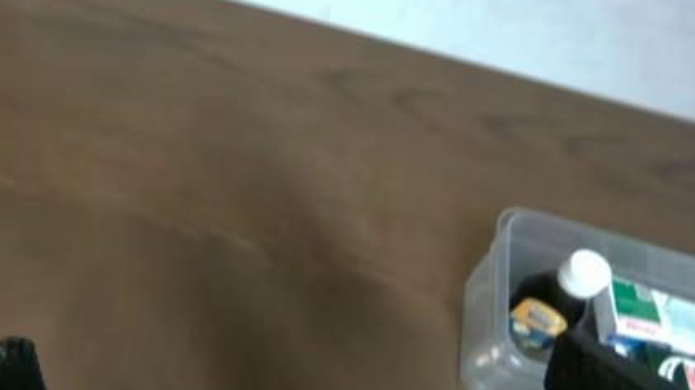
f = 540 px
Input: Does the white cap have a width larger than 6 centimetres? Write 1 for yes and 0 for no.
Output: 0
